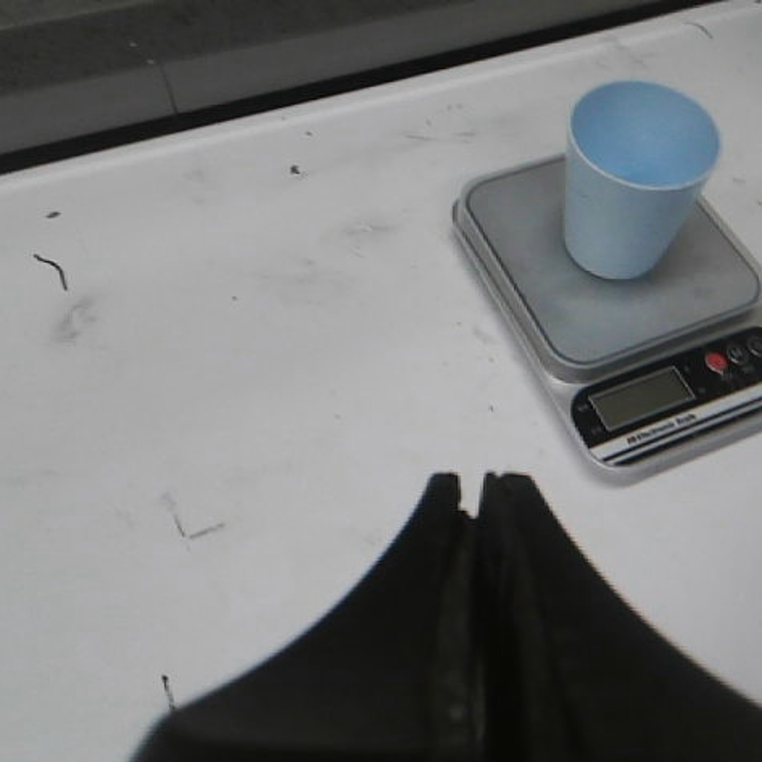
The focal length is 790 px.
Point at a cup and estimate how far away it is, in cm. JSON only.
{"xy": [643, 144], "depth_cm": 42.1}
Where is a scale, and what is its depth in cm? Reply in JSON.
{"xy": [661, 366], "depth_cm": 42.9}
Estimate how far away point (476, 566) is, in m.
0.102
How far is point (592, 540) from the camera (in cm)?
39.3
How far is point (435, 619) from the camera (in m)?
0.077
